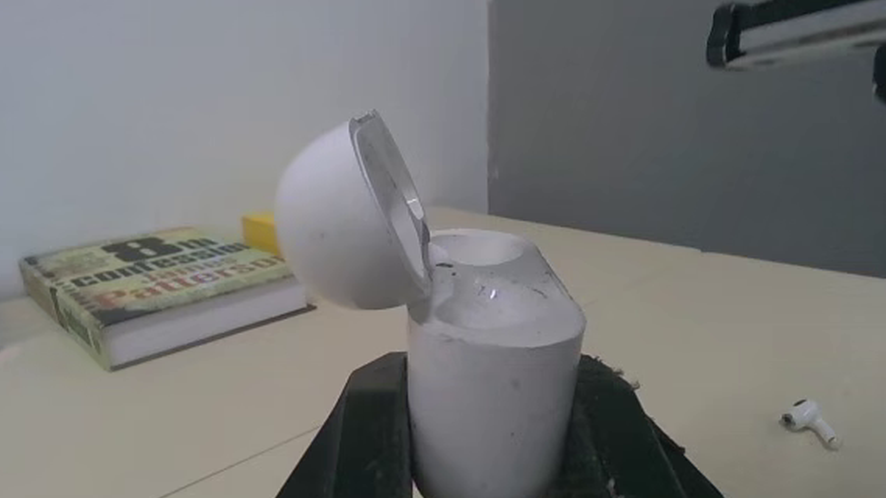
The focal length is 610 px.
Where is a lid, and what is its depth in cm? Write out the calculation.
Pixel: (352, 231)
Endpoints: (318, 138), (381, 307)
Apparent size = √((381 - 318)² + (307 - 138)²) = 180 px
True size ≈ 2.0 cm
Distance = focal length × true size / apparent size = 610 × 2.0 / 180 = 6.8 cm
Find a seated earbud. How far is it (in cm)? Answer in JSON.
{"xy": [802, 414], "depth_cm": 29.8}
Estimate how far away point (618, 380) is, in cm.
7.9
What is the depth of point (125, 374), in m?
0.393
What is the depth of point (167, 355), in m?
0.417
